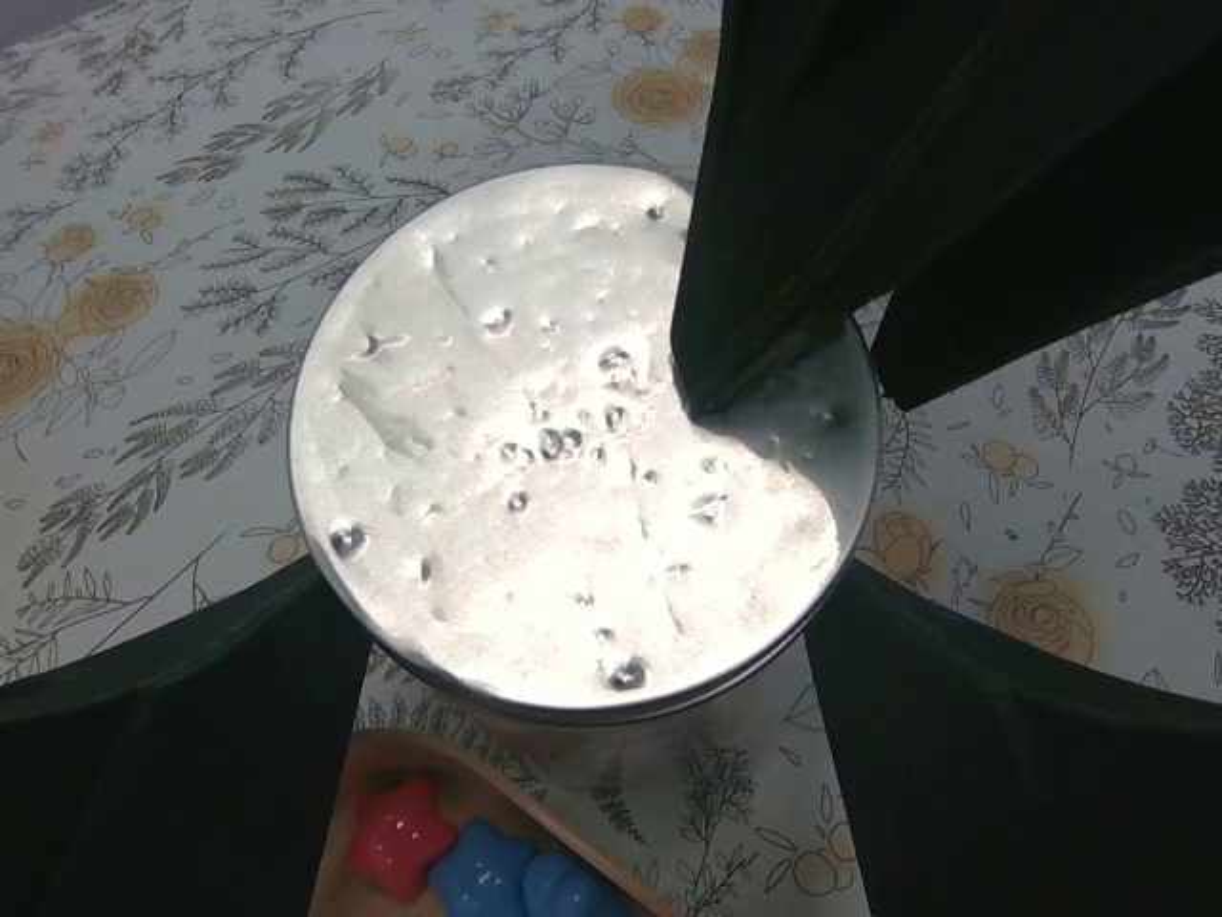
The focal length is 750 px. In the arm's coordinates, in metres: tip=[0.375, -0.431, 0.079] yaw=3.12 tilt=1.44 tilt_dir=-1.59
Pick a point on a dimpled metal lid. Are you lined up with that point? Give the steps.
Dimpled metal lid: pixel (520, 507)
Spot straight below the gripper: (589, 556)
Gap right in the picture ≈ -0.009 m
Gap up in the picture ≈ -0.017 m (measured parallel to the ground, though from here the point appears above the landing spot)
Picture right, in the arm's axes = (cos(yaw), sin(yaw)) = (cos(3.12), sin(3.12)) = (-1.000, 0.022)
Picture up, in the arm's axes = (-sin(yaw), cos(yaw)) = (-0.022, -1.000)
Move = gap right × picture right + gap up × picture up = -0.009 × (-1.000, 0.022) + (-0.017) × (-0.022, -1.000) = (0.009, 0.017) m
New position = tip + move = (0.375, -0.431) + (0.009, 0.017) = (0.384, -0.414) m
Length of the move = √(0.009² + 0.017²) = 0.019 m
Lined up (within 0.02 m)? 0.019 < 0.02, so yes
